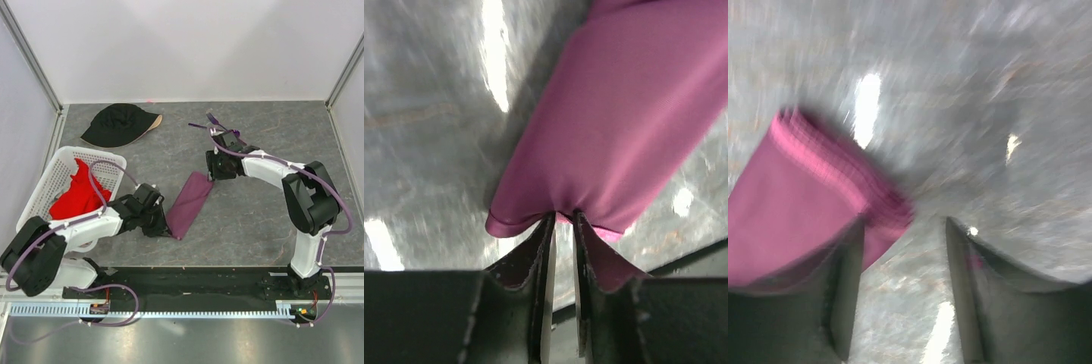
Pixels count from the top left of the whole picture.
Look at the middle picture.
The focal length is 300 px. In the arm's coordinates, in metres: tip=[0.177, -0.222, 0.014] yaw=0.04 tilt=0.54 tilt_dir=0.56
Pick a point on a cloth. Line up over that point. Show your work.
Cloth: pixel (638, 129)
Where the gripper would land: (560, 216)
Gap right in the picture ~ 0.040 m
Gap up in the picture ~ 0.040 m
Picture right, in the arm's axes = (cos(yaw), sin(yaw)) = (cos(0.04), sin(0.04)) = (0.999, 0.040)
Picture up, in the arm's axes = (-sin(yaw), cos(yaw)) = (-0.040, 0.999)
Move = gap right * picture right + gap up * picture up = 0.040 * (0.999, 0.040) + 0.040 * (-0.040, 0.999) = (0.038, 0.042) m
Target = tip + move = (0.177, -0.222) + (0.038, 0.042) = (0.215, -0.180) m
Distance to move = sqrt(0.038**2 + 0.042**2) = 0.057 m
Already lined up (within 0.02 m)? 0.057 >= 0.02, so no
